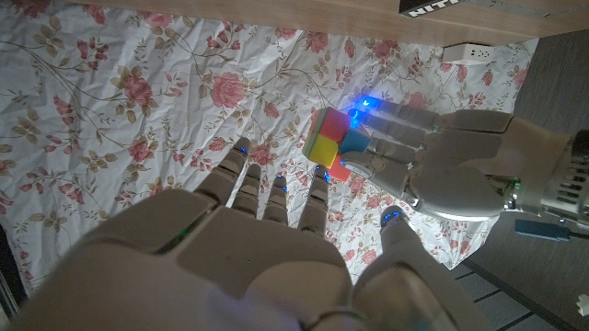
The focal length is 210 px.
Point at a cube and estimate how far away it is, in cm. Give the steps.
Position in the image: (356, 139)
Edge pixels: (343, 141), (370, 139)
Size in the image = √((370 − 343)² + (141 − 139)²) = 27 px
Real size ≈ 2.6 cm
Depth = focal length × real size / size in the image = 210 × 2.6 / 27 = 20.2 cm
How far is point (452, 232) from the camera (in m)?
0.899
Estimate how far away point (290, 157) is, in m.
0.610
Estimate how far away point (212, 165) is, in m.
0.555
